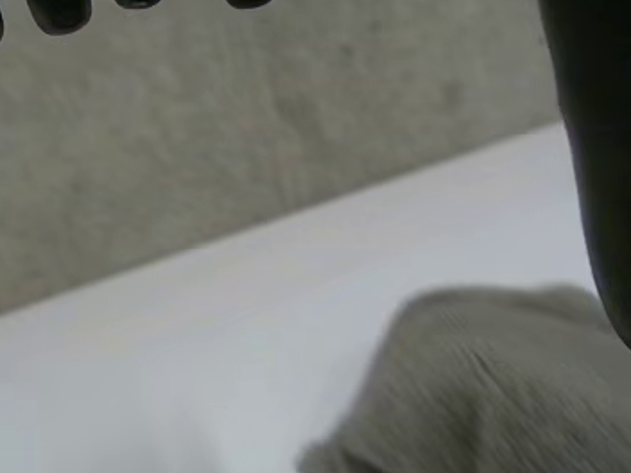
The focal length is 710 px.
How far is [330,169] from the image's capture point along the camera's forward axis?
2.545 ft

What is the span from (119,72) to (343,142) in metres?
0.250

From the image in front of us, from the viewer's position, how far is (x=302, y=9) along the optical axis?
2.341 feet

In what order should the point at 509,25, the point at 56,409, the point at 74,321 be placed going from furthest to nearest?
the point at 509,25 > the point at 74,321 > the point at 56,409

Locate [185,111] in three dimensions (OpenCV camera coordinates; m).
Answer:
(-0.131, -0.126, 0.700)

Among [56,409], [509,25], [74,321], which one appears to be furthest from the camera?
[509,25]

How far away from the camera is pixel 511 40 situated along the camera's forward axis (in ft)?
2.657

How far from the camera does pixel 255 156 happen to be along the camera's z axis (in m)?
0.741

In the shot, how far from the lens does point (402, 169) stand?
80.6cm

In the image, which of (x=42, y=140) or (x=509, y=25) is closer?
(x=42, y=140)

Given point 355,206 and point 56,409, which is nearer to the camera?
point 56,409

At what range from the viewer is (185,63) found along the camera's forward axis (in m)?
0.687

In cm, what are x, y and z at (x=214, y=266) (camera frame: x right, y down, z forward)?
(-10.2, 2.9, 69.9)

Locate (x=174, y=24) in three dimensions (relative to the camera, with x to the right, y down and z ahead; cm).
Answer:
(-13.7, -20.7, 67.2)

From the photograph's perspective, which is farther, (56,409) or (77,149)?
(77,149)

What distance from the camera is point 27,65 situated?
0.635 metres

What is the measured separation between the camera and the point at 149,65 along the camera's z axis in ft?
2.215

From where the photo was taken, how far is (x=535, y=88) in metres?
0.839

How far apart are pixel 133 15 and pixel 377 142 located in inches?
11.59

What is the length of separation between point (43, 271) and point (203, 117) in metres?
0.225

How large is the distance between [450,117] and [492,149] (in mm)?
63

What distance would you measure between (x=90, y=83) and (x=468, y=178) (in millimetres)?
402

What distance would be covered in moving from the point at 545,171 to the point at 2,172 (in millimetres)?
542
